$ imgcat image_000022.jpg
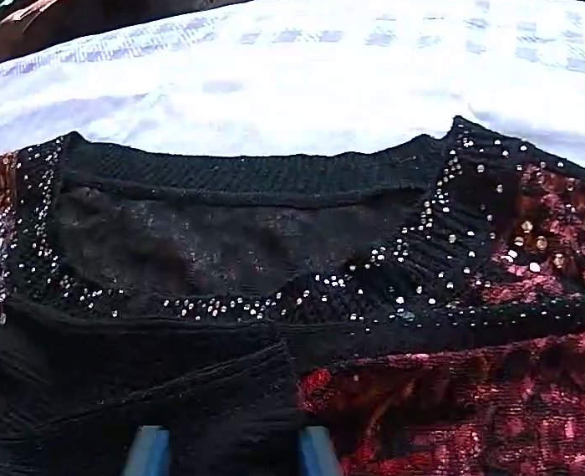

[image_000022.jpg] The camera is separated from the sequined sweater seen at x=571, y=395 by 0.116 meters.
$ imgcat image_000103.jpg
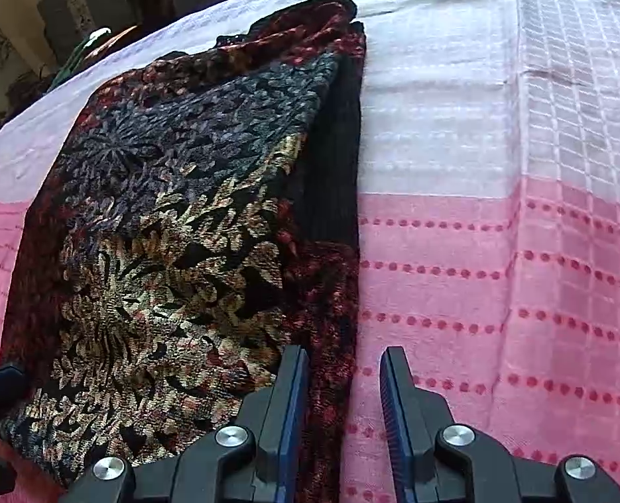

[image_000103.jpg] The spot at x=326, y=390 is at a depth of 0.125 meters.
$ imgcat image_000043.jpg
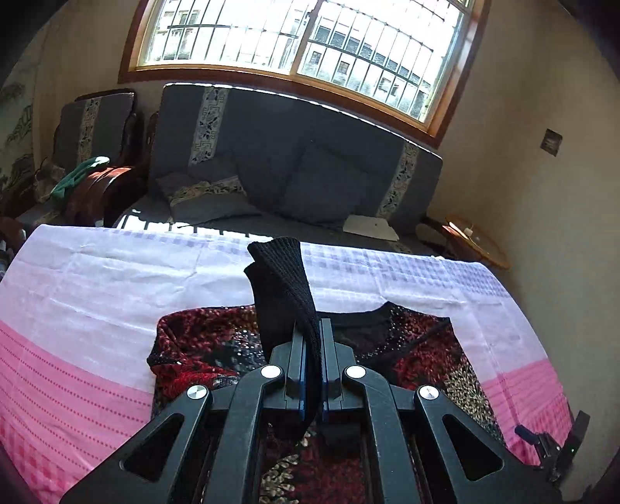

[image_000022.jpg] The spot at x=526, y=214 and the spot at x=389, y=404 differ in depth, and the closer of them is the spot at x=389, y=404.
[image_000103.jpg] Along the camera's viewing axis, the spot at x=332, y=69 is 0.201 meters out.
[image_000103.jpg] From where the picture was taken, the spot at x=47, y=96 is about 0.586 meters away.
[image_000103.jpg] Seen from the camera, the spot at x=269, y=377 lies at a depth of 0.129 meters.
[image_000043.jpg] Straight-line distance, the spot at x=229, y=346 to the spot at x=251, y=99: 1.036 meters.
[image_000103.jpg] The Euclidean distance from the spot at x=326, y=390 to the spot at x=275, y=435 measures 0.048 meters.
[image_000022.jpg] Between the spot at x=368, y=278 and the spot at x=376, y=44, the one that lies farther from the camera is the spot at x=376, y=44.
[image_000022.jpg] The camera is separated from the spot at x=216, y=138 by 0.225 meters.
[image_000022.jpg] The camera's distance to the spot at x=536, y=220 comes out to 0.152 meters.
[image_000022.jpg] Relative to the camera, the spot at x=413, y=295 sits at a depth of 0.145 meters.
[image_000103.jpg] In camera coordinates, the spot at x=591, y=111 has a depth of 0.149 meters.
